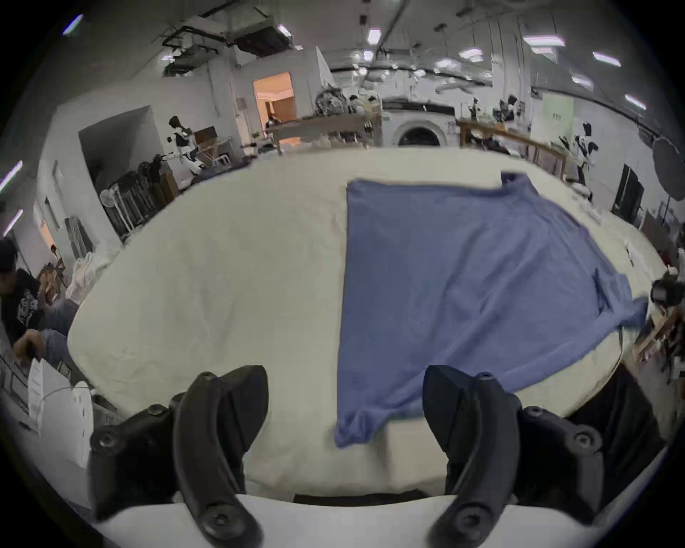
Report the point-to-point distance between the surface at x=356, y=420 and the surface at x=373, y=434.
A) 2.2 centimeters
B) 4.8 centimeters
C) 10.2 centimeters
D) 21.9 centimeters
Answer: A
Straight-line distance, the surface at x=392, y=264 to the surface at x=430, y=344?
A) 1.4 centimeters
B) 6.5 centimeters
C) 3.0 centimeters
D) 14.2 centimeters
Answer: D
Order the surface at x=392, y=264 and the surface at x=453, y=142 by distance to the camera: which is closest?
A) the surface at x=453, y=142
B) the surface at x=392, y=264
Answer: B
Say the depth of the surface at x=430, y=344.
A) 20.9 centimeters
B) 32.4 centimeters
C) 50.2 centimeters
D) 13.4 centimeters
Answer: A
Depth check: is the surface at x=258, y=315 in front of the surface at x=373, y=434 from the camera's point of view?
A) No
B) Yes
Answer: A
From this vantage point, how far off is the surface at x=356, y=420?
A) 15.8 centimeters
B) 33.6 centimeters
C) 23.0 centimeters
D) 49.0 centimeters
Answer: A
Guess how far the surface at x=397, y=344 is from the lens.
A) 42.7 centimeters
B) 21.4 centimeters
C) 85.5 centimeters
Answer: B
